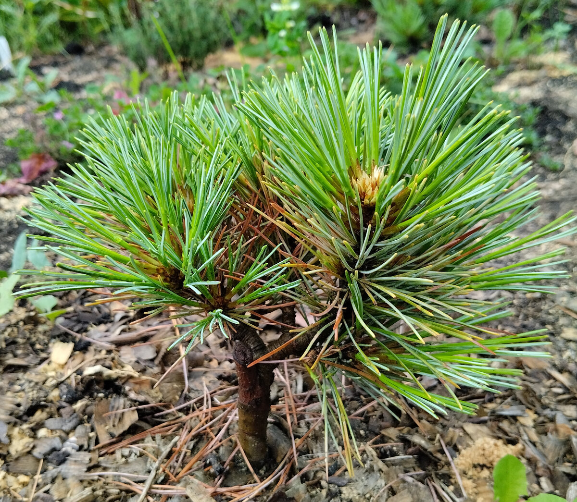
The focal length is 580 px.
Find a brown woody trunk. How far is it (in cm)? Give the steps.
Position in the image: (260, 382)
Edge pixels: (248, 460), (283, 308)
Size in pixels = sqrt((283 - 248)^2 + (460 - 308)^2) = 156 px
Actual size ≈ 7.3 cm
Depth = focal length * actual size / size in pixels = 580 * 7.3 / 156 = 27.1 cm
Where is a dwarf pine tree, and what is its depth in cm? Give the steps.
Position in the image: (314, 227)
Edge pixels: (31, 207), (560, 251)
Size in pixels = sqrt((560 - 31)^2 + (251 - 207)^2) = 531 px
Actual size ≈ 20.7 cm
Depth = focal length * actual size / size in pixels = 580 * 20.7 / 531 = 22.6 cm
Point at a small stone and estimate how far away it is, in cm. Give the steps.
Position in the image: (62, 423)
Edge pixels: (43, 425), (80, 421)
Size in pixels = sqrt((80 - 43)^2 + (425 - 421)^2) = 37 px
Actual size ≈ 1.9 cm
Depth = focal length * actual size / size in pixels = 580 * 1.9 / 37 = 29.8 cm
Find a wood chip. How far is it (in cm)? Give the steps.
Position in the image: (113, 417)
Edge pixels: (97, 434), (129, 401)
Size in pixels = sqrt((129 - 97)^2 + (434 - 401)^2) = 46 px
Actual size ≈ 2.4 cm
Depth = focal length * actual size / size in pixels = 580 * 2.4 / 46 = 30.3 cm
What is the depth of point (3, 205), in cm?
46.8
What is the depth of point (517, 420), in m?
0.31
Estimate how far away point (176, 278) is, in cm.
22.3
